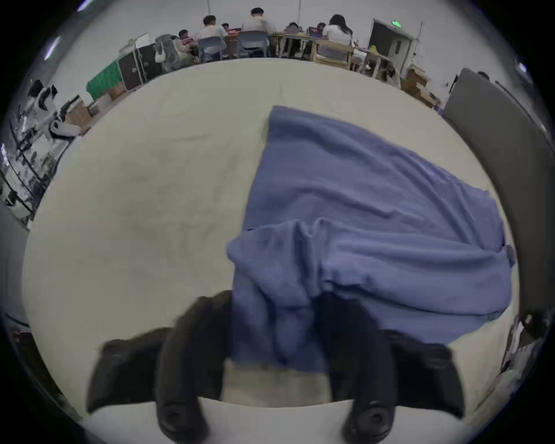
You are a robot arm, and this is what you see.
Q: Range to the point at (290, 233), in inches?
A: 5.9
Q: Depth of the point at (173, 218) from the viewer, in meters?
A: 0.129
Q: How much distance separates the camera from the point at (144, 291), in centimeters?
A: 9.7
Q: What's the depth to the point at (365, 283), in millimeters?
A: 127
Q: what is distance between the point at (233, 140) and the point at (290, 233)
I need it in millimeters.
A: 133
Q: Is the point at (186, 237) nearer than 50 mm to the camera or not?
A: No
